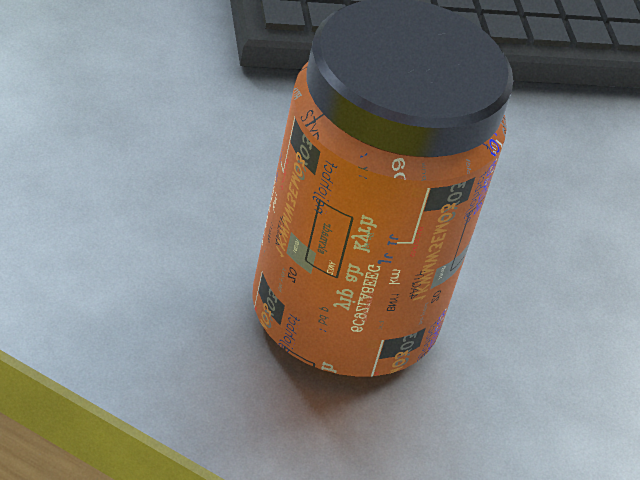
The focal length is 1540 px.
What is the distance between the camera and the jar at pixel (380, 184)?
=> About 44.9 cm
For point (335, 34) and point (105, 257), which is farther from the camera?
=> Point (105, 257)
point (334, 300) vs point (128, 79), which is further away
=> Point (128, 79)
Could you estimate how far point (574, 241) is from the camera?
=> About 58.3 cm
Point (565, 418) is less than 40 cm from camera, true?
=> No
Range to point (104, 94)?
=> About 59.7 cm
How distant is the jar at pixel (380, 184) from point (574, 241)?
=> About 15.6 cm
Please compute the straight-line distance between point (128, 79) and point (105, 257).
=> About 9.9 cm
